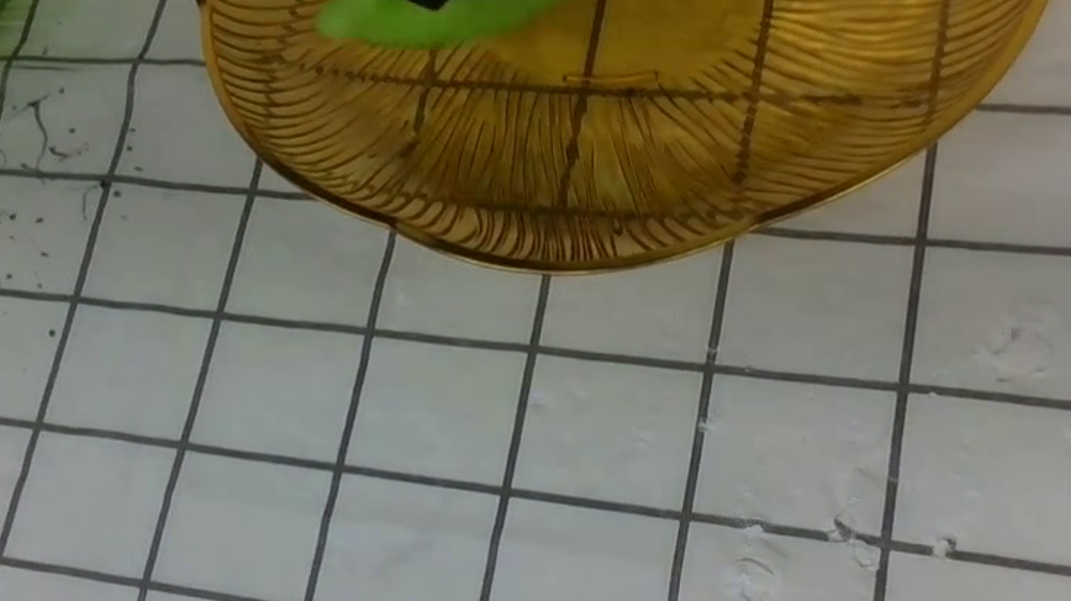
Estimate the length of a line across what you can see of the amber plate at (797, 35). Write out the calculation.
Real size ≈ 20.9 cm
Edge pixels: (226, 111), (1038, 20)
Size in the image = √((1038 - 226)² + (111 - 20)²) = 817 px
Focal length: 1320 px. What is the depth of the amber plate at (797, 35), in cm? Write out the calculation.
Distance from the camera = focal length · real size / size in the image = 1320 · 20.9 / 817 = 33.8 cm
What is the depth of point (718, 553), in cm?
33.2
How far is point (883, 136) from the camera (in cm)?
33.9
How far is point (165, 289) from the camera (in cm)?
39.7
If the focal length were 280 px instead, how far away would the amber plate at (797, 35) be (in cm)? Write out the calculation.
Distance from the camera = focal length · real size / size in the image = 280 · 20.9 / 817 = 7.2 cm
